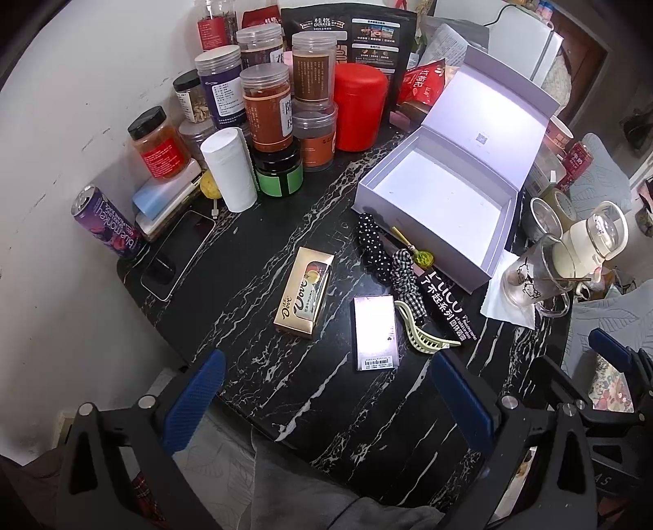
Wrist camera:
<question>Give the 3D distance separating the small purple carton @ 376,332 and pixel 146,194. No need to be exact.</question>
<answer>15 in.</answer>
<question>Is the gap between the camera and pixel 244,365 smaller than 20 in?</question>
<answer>Yes.</answer>
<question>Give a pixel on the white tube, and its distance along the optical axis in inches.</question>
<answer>229,169, 11 in</answer>
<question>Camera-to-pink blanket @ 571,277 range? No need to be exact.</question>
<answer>I can't tell, because I don't see any pink blanket.</answer>
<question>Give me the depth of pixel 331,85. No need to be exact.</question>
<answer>11 in.</answer>
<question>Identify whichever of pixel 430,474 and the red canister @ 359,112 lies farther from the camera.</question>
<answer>The red canister @ 359,112.</answer>
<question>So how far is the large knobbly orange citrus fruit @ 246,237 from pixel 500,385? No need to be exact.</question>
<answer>I can't tell, because I don't see any large knobbly orange citrus fruit.</answer>
